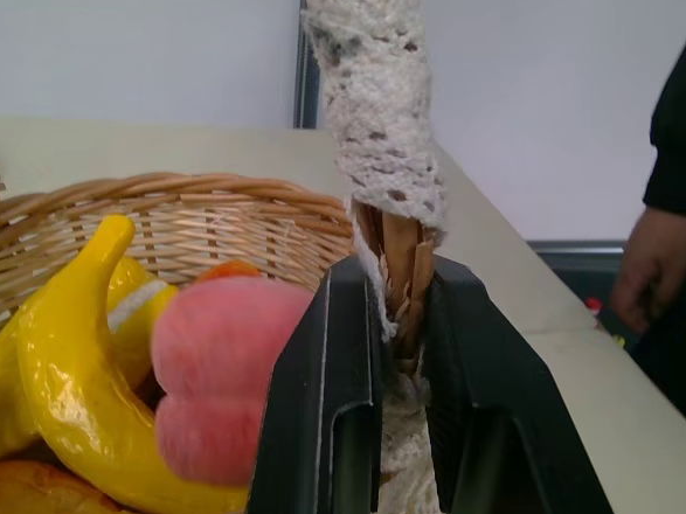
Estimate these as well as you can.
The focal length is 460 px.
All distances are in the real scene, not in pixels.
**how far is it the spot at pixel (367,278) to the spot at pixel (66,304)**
Approx. 14.4 cm.

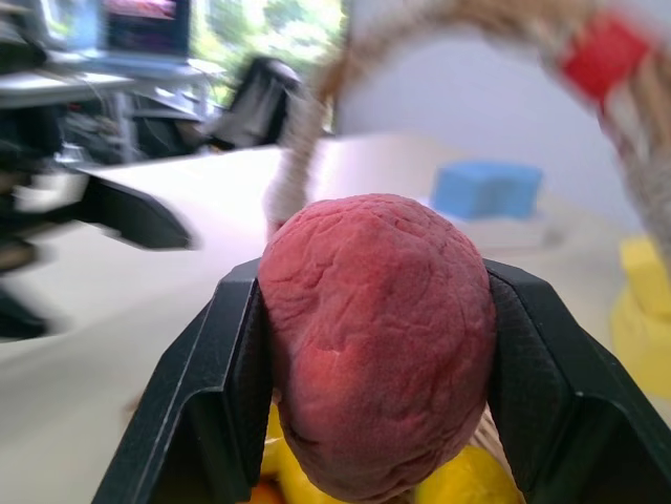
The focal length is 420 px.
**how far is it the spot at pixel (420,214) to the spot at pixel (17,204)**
Approx. 19.3 cm.

